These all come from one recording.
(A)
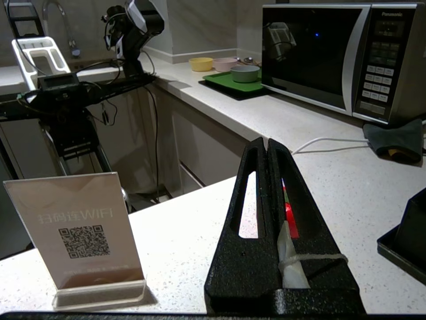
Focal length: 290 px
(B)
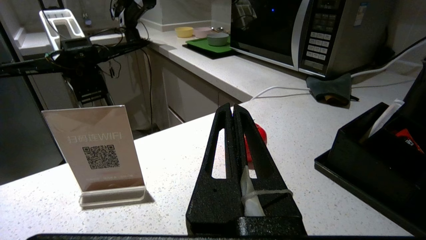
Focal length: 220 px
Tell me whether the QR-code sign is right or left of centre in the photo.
Left
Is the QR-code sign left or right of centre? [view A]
Left
